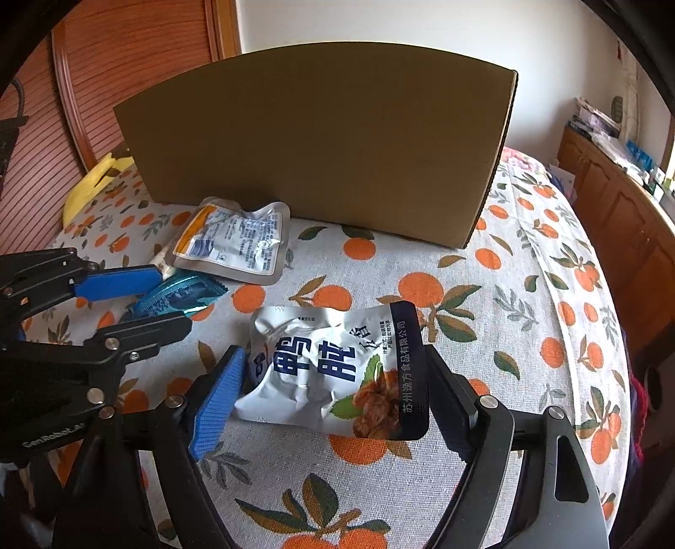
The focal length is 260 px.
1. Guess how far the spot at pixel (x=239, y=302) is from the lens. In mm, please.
145
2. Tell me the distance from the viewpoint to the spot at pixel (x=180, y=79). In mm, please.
110
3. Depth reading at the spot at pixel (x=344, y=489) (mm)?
82
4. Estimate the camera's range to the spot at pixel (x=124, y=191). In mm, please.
269
